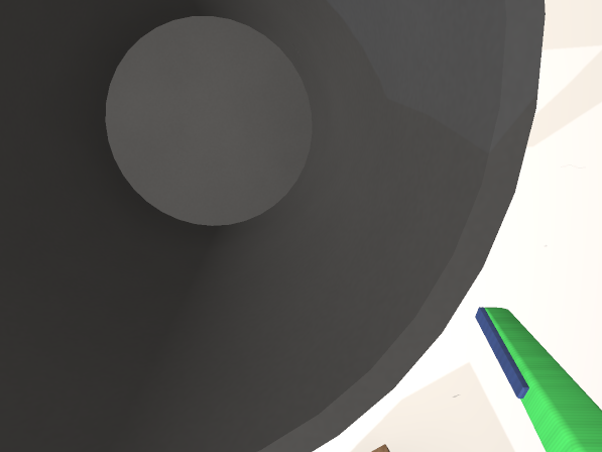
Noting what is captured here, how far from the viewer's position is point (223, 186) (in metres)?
0.132

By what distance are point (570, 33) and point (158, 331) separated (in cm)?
16.9

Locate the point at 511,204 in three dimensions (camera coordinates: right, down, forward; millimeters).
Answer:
(85, -9, 150)

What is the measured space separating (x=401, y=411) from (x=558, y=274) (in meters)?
0.090

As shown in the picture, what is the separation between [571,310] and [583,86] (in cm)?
9.4

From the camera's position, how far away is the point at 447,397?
168 mm

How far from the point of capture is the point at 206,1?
0.107 m

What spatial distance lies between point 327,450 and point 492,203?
0.172 meters

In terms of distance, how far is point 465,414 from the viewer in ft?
0.563

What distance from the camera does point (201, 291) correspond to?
0.252 feet

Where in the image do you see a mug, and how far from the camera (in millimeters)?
[191,216], 134 millimeters

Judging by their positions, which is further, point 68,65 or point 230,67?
point 230,67

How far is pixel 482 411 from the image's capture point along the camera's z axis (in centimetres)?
17.2

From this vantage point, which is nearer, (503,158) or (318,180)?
(503,158)

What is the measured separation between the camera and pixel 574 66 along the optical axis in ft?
0.460

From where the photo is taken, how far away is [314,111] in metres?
0.123

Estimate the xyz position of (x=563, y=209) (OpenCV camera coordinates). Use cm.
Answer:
(10.7, -0.7, 15.3)
